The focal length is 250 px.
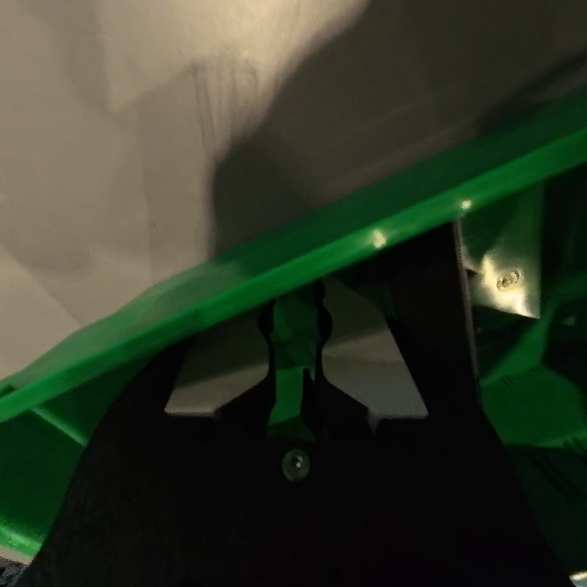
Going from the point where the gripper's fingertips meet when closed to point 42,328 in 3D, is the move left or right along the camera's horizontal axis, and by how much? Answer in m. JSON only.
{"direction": "left", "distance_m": 0.158}

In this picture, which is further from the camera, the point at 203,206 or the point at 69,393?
the point at 203,206

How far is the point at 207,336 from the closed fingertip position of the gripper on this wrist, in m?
0.070

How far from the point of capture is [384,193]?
0.066m

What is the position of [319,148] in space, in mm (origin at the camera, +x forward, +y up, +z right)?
(123, 73, 13)

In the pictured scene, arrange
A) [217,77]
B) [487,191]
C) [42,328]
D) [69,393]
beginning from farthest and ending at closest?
[42,328] → [217,77] → [69,393] → [487,191]

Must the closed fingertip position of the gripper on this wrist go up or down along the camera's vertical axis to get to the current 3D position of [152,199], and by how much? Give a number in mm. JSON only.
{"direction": "up", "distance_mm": 40}

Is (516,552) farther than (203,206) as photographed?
No

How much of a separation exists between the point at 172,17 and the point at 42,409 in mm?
153

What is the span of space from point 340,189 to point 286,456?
0.407 ft

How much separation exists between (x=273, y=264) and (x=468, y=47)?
14.9cm

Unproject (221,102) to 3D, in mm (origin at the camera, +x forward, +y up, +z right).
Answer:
(112, 87, -33)

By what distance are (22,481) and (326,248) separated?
11.3 centimetres

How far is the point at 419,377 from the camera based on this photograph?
2.85 inches

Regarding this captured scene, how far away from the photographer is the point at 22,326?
0.501 ft

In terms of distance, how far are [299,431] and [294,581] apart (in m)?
0.162

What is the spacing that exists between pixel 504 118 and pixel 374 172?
0.222 ft

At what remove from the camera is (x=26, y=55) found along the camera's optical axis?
100 millimetres

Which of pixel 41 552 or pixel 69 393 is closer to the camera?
pixel 41 552

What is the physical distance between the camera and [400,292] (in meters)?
0.129

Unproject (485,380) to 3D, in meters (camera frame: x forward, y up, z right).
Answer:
(0.191, -0.067, 0.149)

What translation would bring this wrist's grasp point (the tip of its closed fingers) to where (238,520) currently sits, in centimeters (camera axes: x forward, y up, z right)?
(-10.2, -4.8, -1.0)

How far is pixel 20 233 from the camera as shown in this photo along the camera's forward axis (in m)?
0.129

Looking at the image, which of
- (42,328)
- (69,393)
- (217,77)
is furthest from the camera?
(42,328)

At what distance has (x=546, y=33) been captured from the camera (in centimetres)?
11.0

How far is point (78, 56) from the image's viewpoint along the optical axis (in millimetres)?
102

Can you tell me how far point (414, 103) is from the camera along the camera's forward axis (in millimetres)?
118
